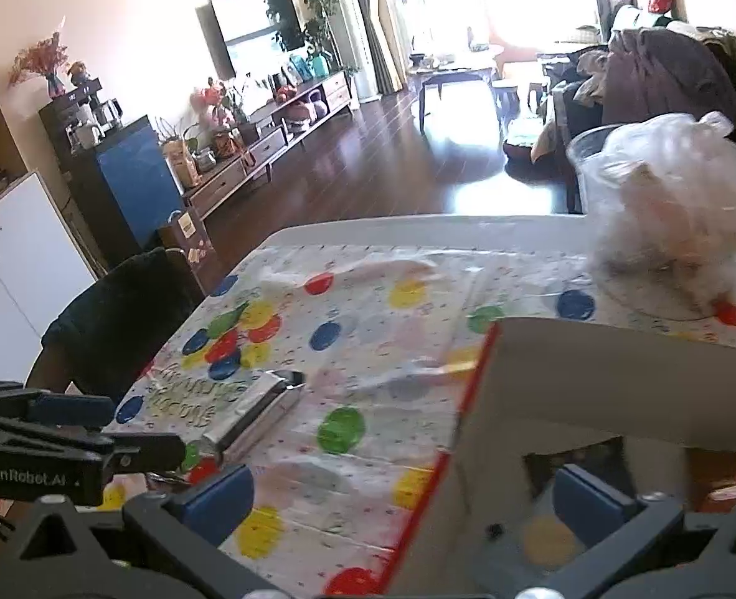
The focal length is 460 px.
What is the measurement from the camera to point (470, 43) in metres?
3.71

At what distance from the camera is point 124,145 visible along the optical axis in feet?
6.69

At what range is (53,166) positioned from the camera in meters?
1.99

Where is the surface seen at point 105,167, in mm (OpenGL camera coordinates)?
(-1285, 681, -1956)

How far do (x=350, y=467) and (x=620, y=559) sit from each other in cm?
33.7

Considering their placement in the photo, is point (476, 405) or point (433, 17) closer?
point (476, 405)

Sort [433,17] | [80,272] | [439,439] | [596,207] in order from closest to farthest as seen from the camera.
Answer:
1. [439,439]
2. [596,207]
3. [80,272]
4. [433,17]

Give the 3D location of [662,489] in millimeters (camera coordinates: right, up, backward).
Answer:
(220, -136, -274)

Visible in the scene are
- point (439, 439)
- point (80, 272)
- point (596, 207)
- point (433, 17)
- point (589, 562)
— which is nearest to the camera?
point (589, 562)

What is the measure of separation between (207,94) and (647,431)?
3374 mm

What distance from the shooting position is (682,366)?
264 mm

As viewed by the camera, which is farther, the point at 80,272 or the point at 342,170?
the point at 342,170

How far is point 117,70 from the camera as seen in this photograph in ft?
7.33

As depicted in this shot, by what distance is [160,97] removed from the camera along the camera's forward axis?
2.61 meters

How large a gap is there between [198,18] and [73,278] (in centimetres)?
220.1

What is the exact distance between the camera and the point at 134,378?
770mm

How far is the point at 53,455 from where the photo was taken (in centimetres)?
13.7

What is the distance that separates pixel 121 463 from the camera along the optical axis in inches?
6.94

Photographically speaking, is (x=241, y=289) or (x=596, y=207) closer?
(x=596, y=207)

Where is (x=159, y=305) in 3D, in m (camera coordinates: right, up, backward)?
(-0.395, -0.002, -0.818)

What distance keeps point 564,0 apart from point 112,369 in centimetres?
452.7

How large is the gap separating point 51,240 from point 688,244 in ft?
7.15

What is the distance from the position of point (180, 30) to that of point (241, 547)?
3.38 metres
